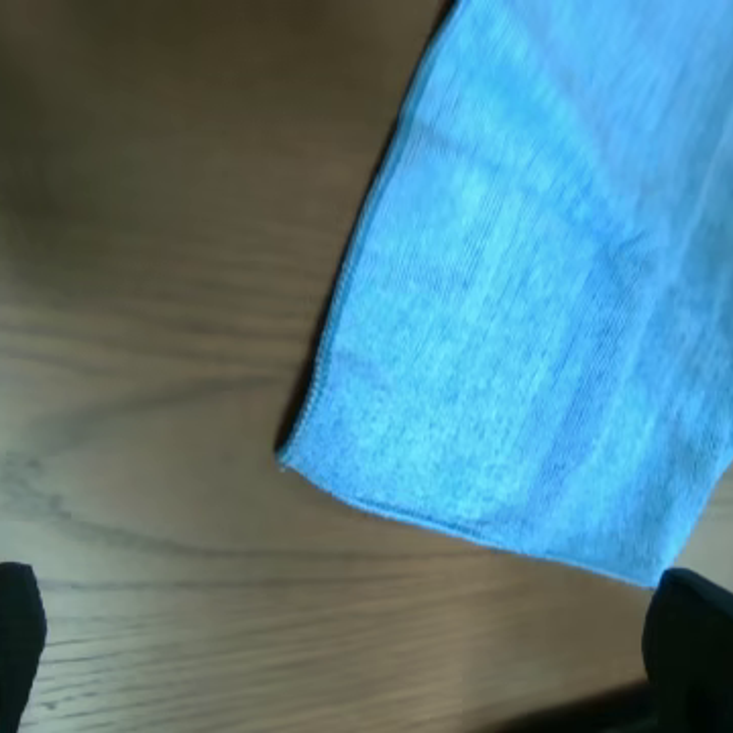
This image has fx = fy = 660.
[request] How far does the hand have to reach forward to get level with the blue cloth at pixel (591,233)?
[reply] 23.5 cm.
[request] Should the hand be moved left or right to match up with the blue cloth at pixel (591,233)?
[reply] Right.
